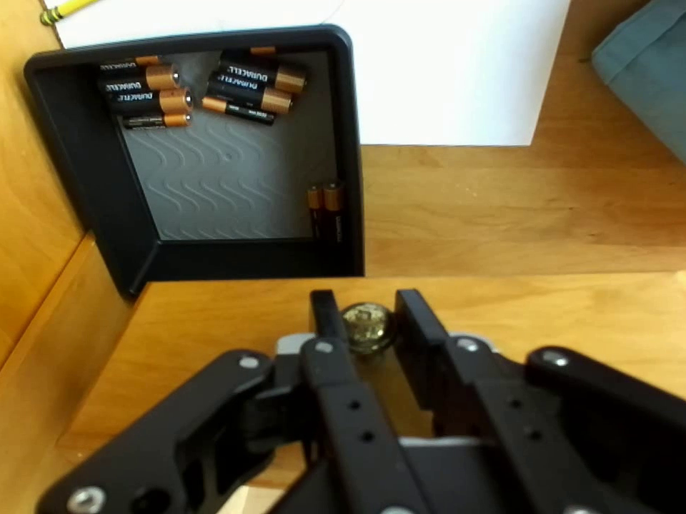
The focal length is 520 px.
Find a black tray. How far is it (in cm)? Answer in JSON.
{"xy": [236, 208], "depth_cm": 36.2}
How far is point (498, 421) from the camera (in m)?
0.09
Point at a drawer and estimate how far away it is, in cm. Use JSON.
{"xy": [564, 308], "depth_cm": 17.4}
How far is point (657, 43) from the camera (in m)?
0.23
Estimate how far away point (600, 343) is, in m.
0.17
